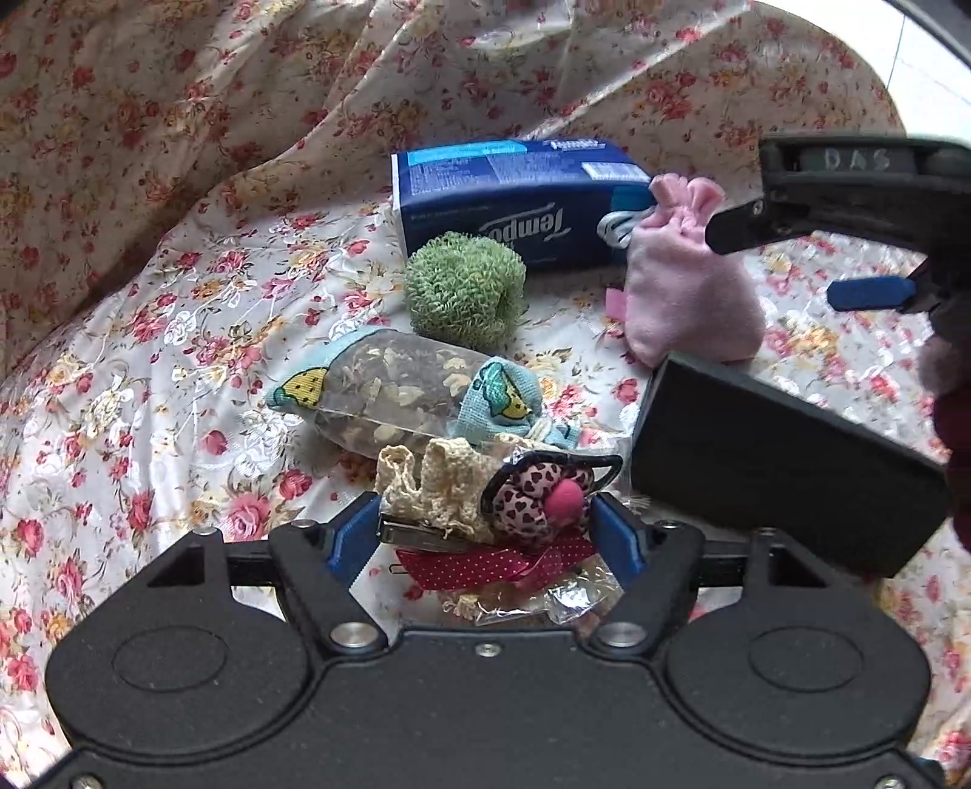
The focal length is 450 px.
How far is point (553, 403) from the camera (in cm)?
22.2
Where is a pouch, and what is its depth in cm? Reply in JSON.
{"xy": [684, 292], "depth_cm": 21.1}
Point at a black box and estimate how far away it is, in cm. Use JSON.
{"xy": [777, 460], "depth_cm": 15.0}
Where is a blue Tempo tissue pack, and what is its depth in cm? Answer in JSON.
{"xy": [517, 193], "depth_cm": 23.5}
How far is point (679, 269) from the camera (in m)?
0.212
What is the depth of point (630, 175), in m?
0.245
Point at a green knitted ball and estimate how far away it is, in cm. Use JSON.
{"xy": [463, 286], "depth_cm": 20.7}
